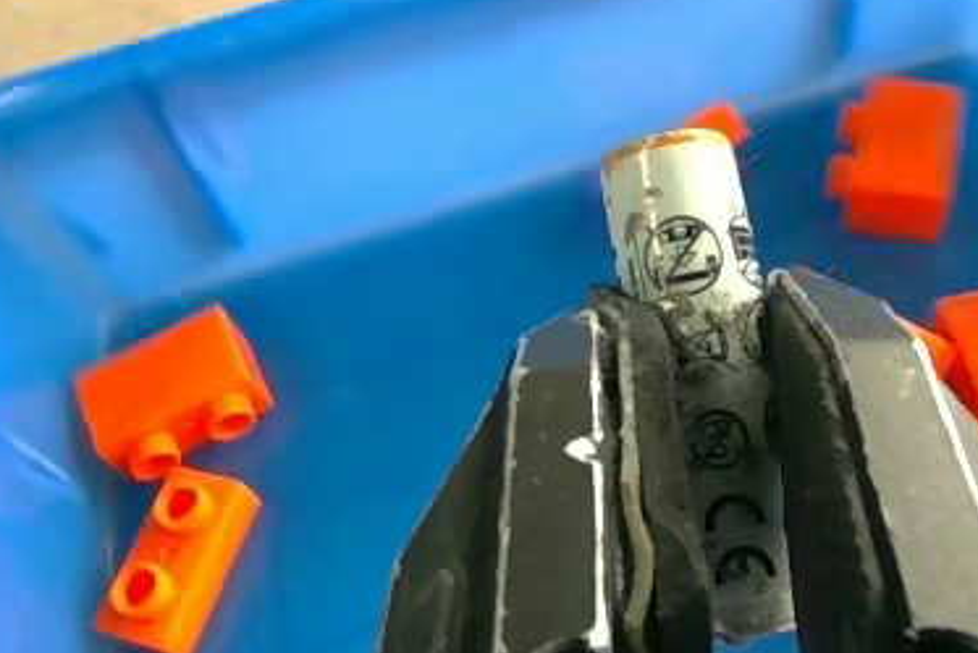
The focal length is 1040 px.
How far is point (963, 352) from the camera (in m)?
0.179
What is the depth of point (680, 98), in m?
0.223
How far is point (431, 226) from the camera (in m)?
0.225
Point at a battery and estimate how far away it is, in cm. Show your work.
Position in the image: (696, 308)
Edge pixels: (659, 136), (765, 631)
Size in the image = √((765 − 659)² + (631 − 136)²) = 506 px
Physical size ≈ 4.8 cm
Distance from the camera = focal length × physical size / size in the image = 1040 × 4.8 / 506 = 9.9 cm
